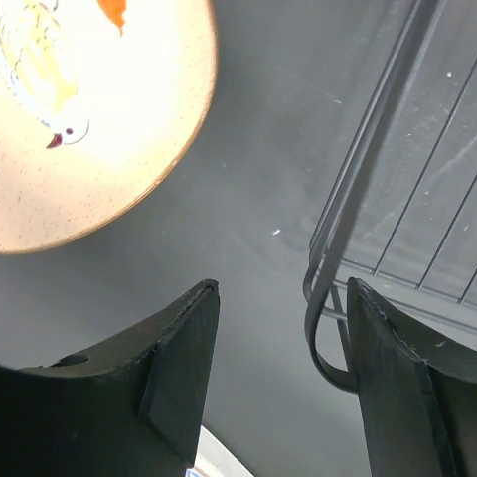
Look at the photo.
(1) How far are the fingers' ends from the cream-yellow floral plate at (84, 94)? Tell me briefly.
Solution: Looks like 13.7 cm.
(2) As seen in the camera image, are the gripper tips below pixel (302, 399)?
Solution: No.
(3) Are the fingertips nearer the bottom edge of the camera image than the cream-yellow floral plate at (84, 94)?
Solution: Yes.
